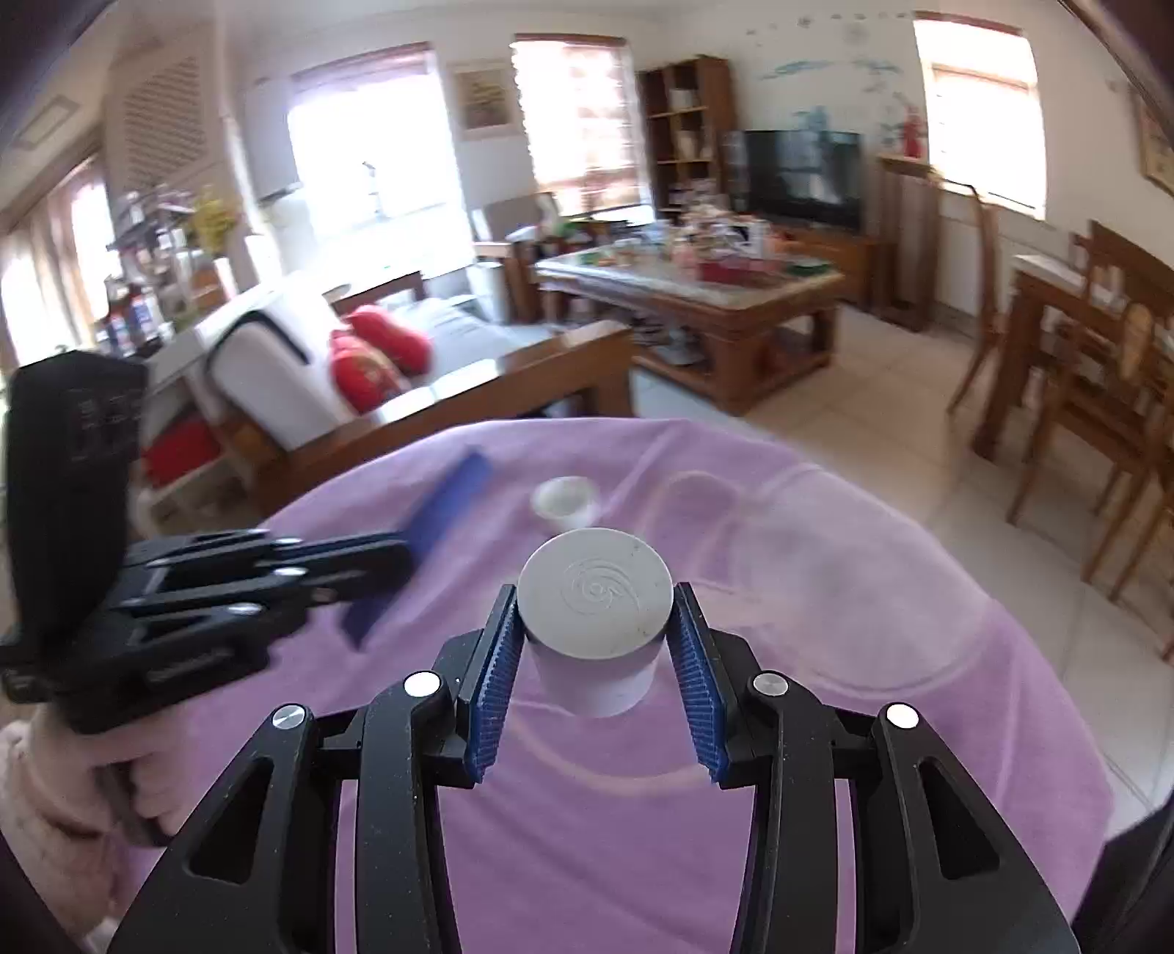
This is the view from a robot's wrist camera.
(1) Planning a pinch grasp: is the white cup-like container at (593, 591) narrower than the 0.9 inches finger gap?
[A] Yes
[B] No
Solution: [B]
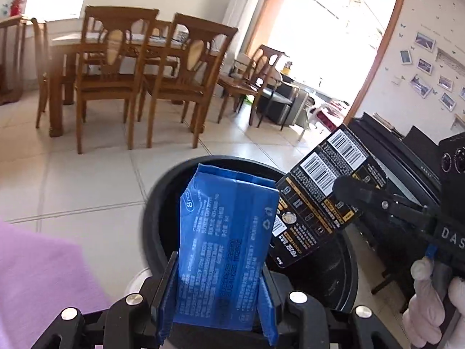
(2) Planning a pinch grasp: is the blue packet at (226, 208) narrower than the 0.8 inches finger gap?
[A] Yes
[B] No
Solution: [B]
